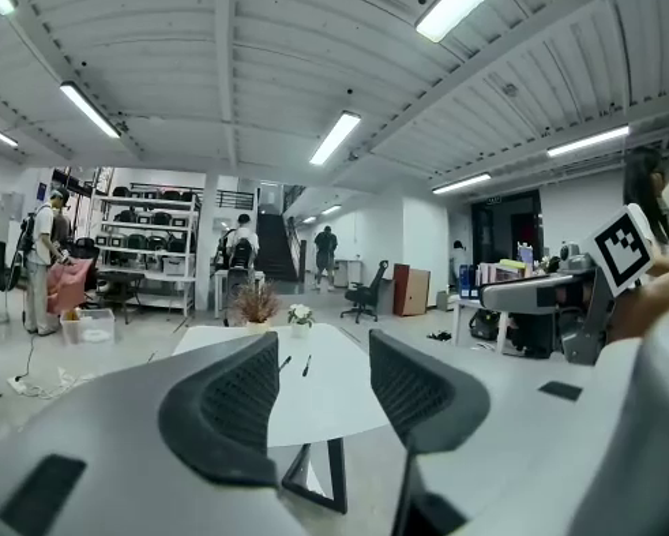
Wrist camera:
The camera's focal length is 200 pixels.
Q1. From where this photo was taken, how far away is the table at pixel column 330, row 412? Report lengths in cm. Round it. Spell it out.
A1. forty-seven centimetres

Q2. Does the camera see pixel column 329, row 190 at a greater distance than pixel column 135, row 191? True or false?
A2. true

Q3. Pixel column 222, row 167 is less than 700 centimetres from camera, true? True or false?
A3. true

